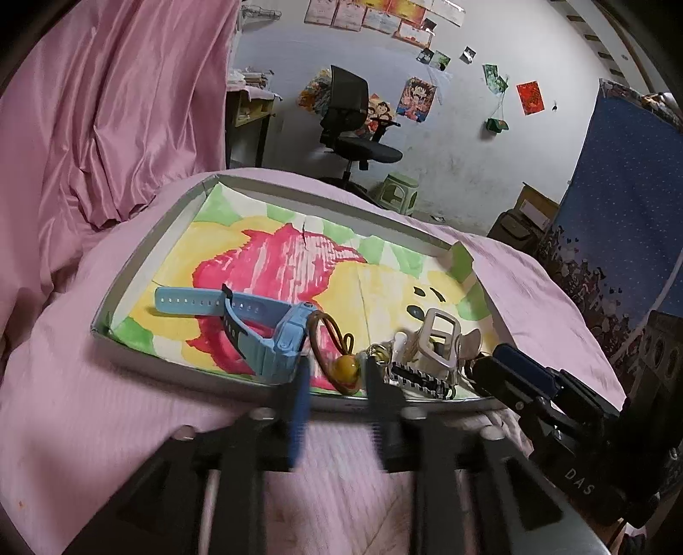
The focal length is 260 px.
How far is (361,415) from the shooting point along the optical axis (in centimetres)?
15.7

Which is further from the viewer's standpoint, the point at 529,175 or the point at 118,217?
the point at 529,175

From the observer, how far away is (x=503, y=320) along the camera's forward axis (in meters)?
0.256

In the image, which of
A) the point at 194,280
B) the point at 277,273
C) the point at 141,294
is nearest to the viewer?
the point at 141,294

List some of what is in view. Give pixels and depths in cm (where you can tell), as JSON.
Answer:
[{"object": "blue cloth", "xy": [619, 222]}, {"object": "blue watch", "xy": [273, 329]}, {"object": "black comb clip", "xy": [423, 380], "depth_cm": 17.9}, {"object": "yellow bead", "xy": [346, 370], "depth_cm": 16.4}, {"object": "shallow grey tray", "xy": [128, 273], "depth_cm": 13.7}]

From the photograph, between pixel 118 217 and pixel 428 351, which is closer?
pixel 428 351

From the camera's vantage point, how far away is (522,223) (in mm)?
1229

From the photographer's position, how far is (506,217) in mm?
1302

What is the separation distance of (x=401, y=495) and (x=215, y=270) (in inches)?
8.54

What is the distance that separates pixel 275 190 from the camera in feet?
0.978

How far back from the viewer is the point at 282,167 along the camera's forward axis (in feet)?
6.062

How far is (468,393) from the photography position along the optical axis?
18.3cm

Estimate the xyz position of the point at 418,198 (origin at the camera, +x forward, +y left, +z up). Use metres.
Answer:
(2.127, -0.711, 0.875)

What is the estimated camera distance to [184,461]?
0.179ft

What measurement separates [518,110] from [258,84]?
2.210m

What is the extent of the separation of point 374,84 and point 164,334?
2.101 m

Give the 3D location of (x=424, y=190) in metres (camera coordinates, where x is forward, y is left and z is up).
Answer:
(2.079, -0.761, 0.936)

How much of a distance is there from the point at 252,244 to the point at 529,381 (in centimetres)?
26.1
